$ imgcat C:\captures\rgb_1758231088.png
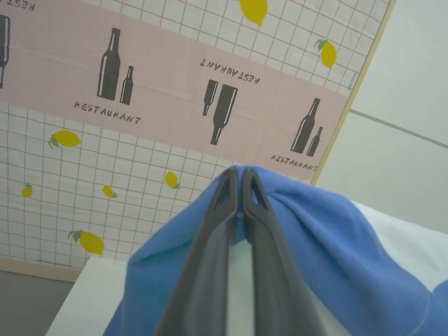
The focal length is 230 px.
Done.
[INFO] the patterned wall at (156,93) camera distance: 24.8in
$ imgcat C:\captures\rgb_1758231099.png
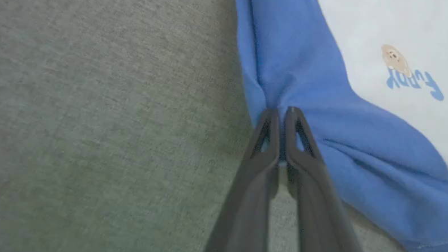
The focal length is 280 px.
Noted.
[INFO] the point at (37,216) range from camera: 4.3in
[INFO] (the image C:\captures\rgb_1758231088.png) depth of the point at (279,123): 28.0in
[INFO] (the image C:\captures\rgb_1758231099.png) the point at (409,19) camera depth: 8.2in
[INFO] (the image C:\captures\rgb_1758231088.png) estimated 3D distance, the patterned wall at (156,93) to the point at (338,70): 21.4in
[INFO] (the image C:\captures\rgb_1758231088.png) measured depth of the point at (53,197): 27.8in
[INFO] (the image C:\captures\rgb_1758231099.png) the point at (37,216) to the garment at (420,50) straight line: 10.2in
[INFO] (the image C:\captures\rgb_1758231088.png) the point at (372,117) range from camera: 37.1in
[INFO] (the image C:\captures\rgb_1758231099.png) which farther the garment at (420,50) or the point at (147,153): the garment at (420,50)
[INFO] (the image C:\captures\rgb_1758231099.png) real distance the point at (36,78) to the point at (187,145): 2.4in
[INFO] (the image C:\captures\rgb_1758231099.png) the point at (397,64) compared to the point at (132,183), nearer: the point at (132,183)
